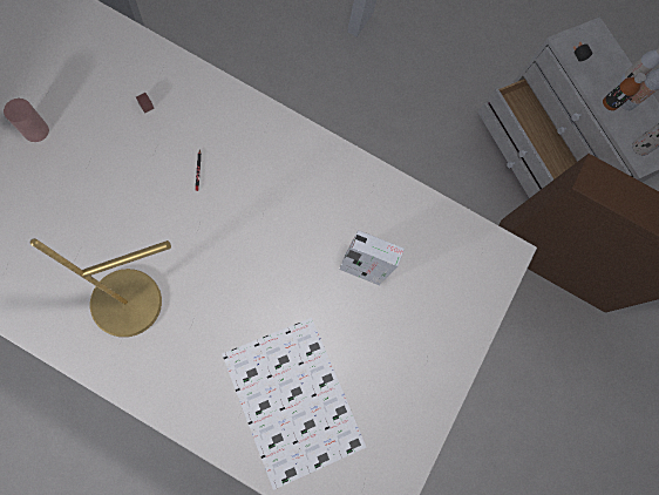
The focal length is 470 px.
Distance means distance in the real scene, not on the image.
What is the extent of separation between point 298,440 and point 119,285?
0.503m

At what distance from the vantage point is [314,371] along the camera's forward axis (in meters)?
0.993

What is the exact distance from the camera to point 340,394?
0.985m

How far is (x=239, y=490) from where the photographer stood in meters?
1.623

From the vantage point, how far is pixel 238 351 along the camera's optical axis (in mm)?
986

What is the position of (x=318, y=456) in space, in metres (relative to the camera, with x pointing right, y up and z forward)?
(-0.023, -0.433, 0.940)

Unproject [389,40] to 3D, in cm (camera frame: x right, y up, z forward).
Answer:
(27.6, 95.7, 230.3)

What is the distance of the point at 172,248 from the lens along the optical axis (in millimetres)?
1038

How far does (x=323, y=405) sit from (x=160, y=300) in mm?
414

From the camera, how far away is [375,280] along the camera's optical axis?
104.9 centimetres

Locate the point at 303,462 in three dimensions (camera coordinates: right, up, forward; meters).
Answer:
(-0.054, -0.443, 0.932)

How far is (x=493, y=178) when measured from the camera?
214.5 cm

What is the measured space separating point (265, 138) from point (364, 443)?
2.403 feet

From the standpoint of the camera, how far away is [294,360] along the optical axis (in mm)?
995

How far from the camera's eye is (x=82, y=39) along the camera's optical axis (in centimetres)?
117.1
